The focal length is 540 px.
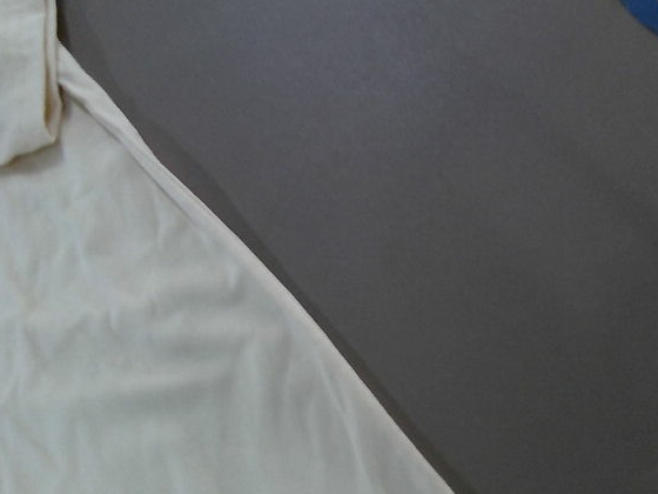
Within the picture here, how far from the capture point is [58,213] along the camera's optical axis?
24.8cm

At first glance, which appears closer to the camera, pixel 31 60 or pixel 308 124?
pixel 308 124

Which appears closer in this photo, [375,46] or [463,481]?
[463,481]

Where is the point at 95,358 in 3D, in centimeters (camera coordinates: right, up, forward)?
(-10.0, -4.8, 23.3)

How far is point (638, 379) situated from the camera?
179 millimetres

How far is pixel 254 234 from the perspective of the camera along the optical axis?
0.223 metres

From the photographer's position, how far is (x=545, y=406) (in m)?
0.185

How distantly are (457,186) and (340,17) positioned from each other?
8.8cm

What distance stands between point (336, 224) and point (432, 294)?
47mm

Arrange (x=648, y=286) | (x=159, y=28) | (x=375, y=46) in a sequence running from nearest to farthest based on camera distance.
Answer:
1. (x=648, y=286)
2. (x=375, y=46)
3. (x=159, y=28)

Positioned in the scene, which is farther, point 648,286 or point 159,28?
point 159,28

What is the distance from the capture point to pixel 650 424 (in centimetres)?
17.6

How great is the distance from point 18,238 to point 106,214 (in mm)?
49

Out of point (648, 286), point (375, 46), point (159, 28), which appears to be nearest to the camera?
point (648, 286)

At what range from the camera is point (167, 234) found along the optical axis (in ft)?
0.761

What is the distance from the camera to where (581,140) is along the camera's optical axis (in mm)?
195

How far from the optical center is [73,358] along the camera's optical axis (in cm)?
23.6

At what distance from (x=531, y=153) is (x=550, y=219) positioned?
25mm

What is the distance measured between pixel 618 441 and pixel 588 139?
0.104 metres

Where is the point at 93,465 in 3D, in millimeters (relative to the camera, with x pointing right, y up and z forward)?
(-97, -90, 223)

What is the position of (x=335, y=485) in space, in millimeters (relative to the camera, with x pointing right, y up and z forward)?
(2, -88, 199)

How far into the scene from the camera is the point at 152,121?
0.245m
